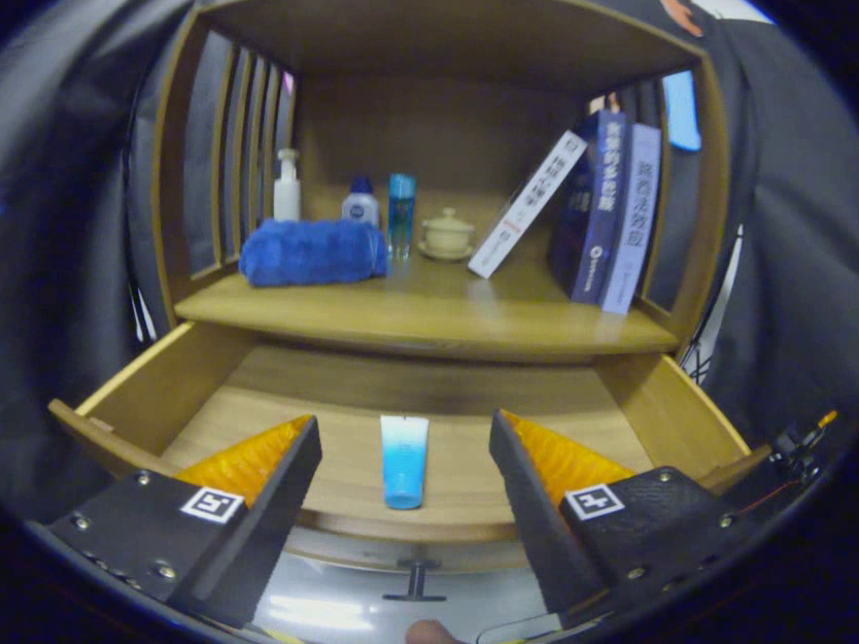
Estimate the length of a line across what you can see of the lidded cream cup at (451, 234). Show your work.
Real span: about 8.2 cm
Opposite edges: (422, 232), (474, 237)
Span in the image = sqrt((474 - 422)^2 + (237 - 232)^2) = 52 px
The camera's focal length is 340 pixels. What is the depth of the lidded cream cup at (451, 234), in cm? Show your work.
Distance = focal length * real span / span in the image = 340 * 8.2 / 52 = 53.6 cm
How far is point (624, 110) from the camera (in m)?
0.367
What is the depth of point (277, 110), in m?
0.430
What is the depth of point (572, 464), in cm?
9.5
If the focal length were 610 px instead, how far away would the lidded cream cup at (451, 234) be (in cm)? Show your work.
Distance = focal length * real span / span in the image = 610 * 8.2 / 52 = 96.2 cm
